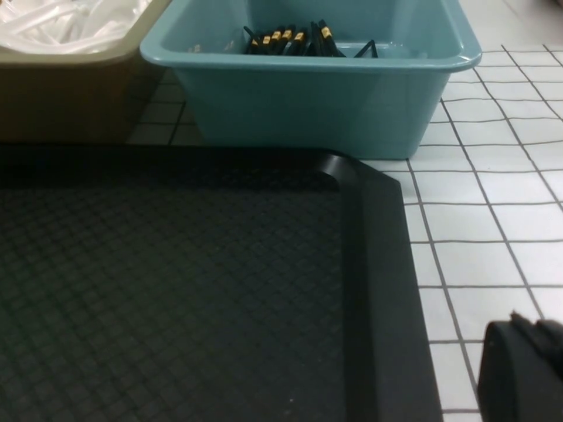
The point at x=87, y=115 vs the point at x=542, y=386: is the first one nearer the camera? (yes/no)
no

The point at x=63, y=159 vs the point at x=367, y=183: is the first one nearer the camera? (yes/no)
no

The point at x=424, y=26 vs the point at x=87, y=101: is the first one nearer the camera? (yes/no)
no

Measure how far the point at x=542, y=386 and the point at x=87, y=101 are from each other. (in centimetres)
36.0

